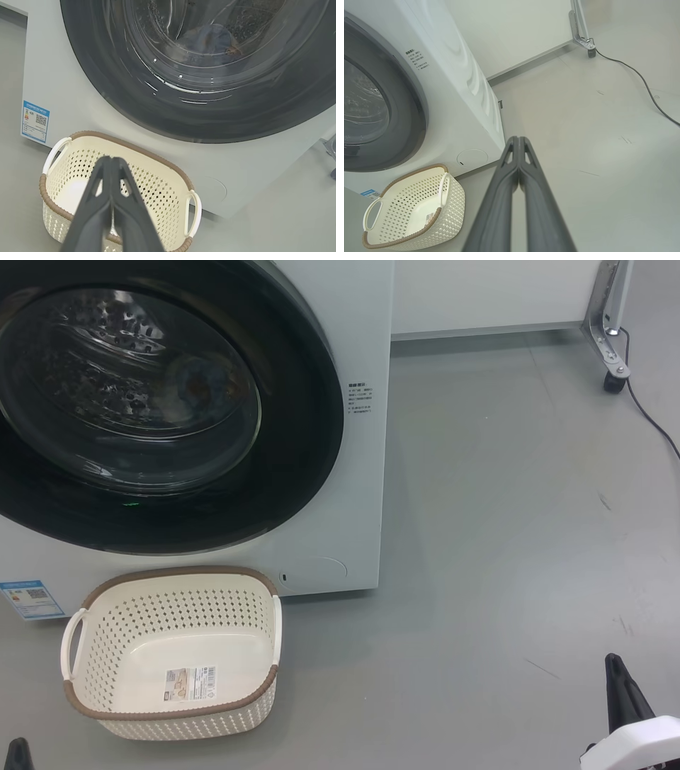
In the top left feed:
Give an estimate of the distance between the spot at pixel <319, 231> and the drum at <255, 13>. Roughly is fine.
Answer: about 74 cm
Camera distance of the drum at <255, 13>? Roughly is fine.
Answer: about 44 cm
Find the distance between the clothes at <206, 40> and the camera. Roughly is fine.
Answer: about 47 cm
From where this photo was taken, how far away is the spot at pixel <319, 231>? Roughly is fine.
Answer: about 87 cm
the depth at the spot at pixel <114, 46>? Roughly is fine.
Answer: about 41 cm
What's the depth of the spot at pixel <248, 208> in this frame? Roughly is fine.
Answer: about 79 cm
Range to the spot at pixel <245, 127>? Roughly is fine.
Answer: about 46 cm
